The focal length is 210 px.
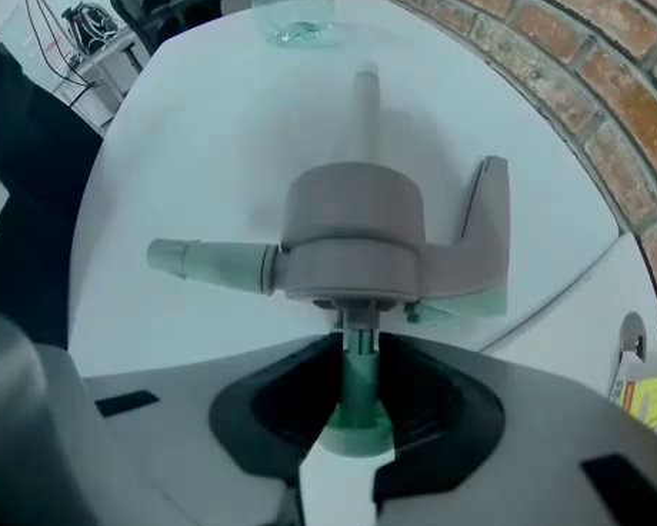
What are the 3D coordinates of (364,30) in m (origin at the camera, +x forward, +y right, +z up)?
(0.232, 0.045, 0.379)

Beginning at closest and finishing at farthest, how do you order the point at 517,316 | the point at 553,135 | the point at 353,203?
the point at 353,203, the point at 517,316, the point at 553,135

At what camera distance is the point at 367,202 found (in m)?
0.085

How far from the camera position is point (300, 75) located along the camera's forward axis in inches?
7.98

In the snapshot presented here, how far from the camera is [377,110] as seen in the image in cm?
17.2

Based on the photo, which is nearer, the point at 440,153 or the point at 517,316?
the point at 517,316

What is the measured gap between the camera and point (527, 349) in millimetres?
105

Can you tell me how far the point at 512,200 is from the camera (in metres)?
0.136

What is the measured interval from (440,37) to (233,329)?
0.491 m

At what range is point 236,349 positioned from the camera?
0.134 metres

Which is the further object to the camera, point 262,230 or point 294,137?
point 294,137

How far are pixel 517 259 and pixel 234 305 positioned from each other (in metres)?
0.203

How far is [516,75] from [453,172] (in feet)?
0.761

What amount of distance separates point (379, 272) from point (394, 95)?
0.690ft

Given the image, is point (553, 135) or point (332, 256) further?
point (553, 135)

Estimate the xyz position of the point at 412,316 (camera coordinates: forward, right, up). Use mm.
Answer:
(130, 52, -35)

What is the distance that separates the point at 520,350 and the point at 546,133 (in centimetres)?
25.3

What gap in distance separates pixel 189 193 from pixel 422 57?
0.331m

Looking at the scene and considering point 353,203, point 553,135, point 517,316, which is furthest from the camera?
point 553,135

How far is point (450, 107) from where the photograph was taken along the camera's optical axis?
0.553ft

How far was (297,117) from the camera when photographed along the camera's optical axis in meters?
0.180

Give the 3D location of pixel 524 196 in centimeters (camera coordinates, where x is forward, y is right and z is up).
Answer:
(13.5, 16.9, 5.3)

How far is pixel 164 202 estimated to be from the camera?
0.556 feet
